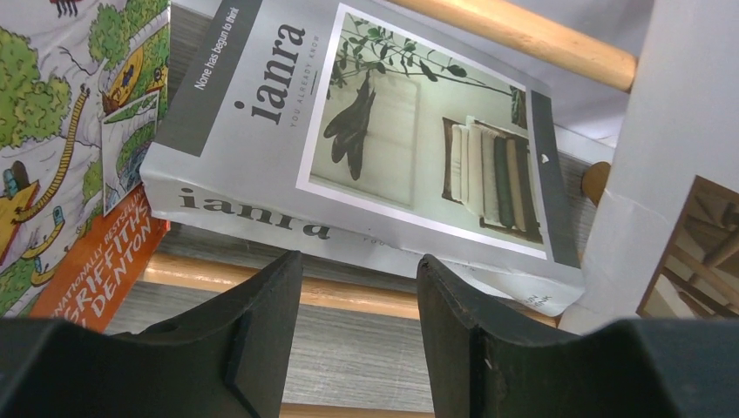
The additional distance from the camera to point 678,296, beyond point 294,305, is 2.5 cm.
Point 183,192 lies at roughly 15.6 cm from the camera.
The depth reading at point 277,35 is 20.0 cm.
